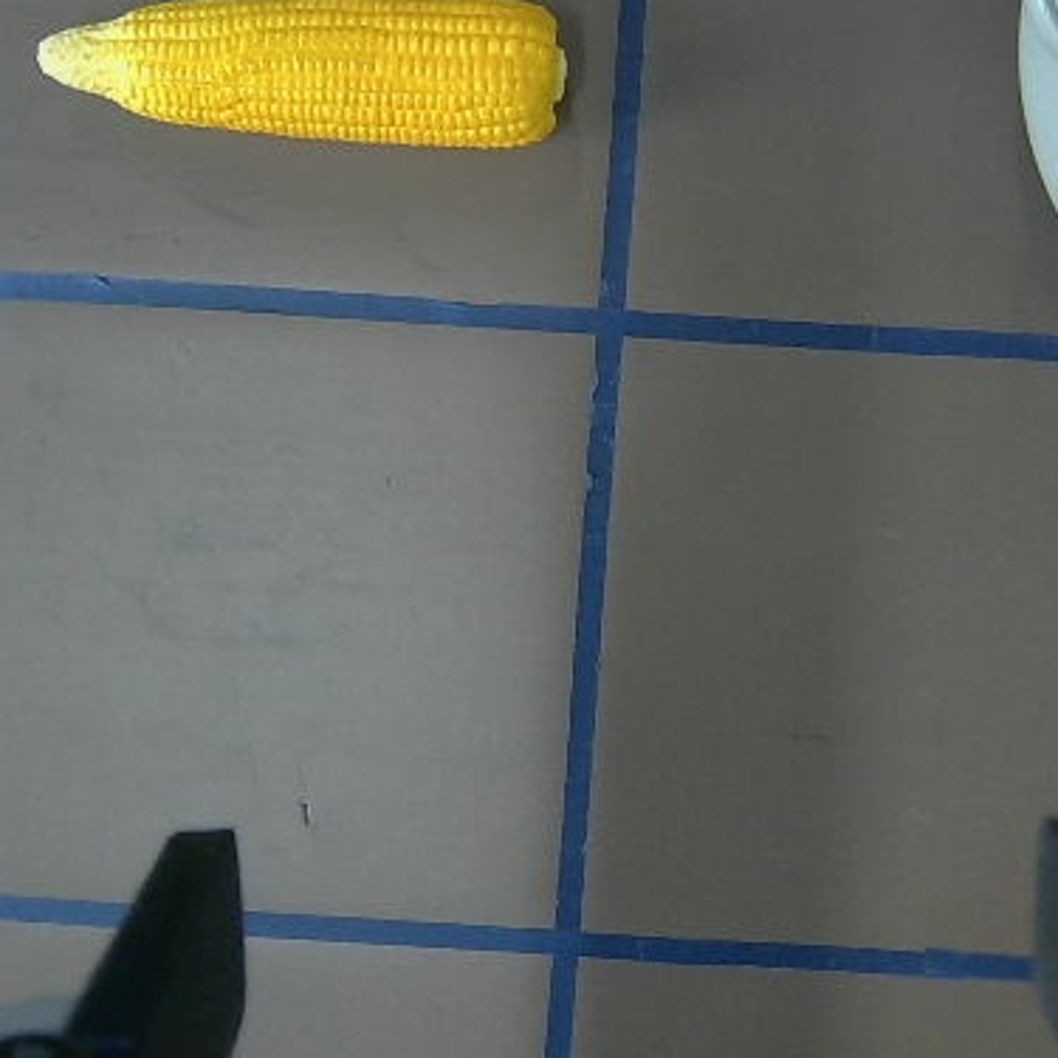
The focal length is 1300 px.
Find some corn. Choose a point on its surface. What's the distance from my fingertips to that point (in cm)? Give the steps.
Where the fingertips would meet: pixel (627, 853), depth ≈ 16.0 cm
Corn: pixel (410, 69), depth ≈ 43.5 cm
Ahead = object depth − fingertip depth = 43.5 − 16.0 = 27.5 cm
Right of the fingertips ≈ -5.2 cm
Down from the fingertips ≈ -16.2 cm
Total distance = √(ahead² + right² + down²) = √(27.5² + (-5.2)² + (-16.2)²) = 32.3 cm
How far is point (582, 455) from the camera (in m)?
0.49
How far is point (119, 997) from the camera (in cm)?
11.2
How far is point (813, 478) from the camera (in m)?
0.49
